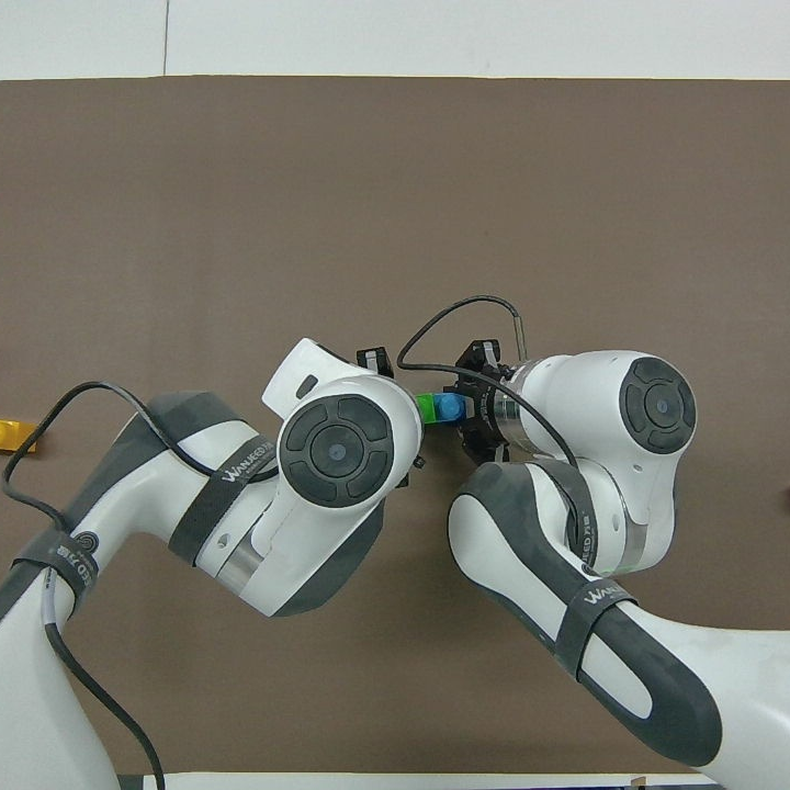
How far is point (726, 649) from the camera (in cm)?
42.0
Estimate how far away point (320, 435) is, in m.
0.45
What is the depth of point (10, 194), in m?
0.89
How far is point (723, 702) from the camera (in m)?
0.40
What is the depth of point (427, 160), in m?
0.89
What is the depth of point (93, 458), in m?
0.84
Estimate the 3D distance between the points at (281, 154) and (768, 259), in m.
0.59
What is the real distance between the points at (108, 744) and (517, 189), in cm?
76.5
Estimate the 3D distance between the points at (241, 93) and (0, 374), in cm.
42.8
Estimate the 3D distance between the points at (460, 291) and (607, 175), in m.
0.22
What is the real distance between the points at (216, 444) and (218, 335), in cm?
41.3
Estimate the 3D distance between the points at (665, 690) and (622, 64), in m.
0.75
